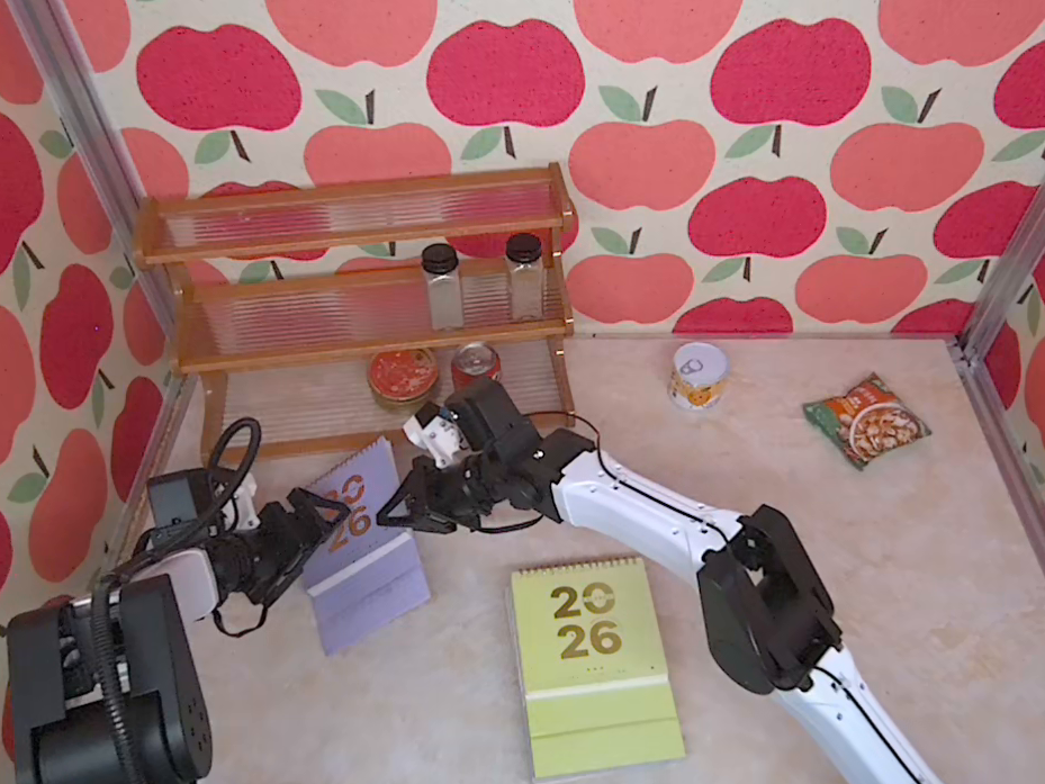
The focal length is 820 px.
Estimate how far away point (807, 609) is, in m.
0.663
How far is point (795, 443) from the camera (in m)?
1.112
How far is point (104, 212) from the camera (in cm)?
105.7
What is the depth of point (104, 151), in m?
0.996
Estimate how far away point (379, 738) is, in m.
0.869
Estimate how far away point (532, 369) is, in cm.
118.8
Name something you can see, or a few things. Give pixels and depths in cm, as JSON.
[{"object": "white yellow food can", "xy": [699, 368], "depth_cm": 111.3}, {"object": "green orange snack packet", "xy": [864, 423], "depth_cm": 109.3}]
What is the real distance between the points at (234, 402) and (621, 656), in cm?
65.2
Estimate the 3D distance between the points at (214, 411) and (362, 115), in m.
0.445
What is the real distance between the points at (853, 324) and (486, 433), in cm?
70.3
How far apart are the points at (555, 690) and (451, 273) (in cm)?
47.9
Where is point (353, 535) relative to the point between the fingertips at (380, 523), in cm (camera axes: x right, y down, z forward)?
-3.4, 1.6, 1.4
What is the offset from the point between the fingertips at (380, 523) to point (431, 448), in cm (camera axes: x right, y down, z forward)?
6.1, -8.7, -2.8
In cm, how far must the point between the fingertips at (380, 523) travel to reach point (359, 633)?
12.4
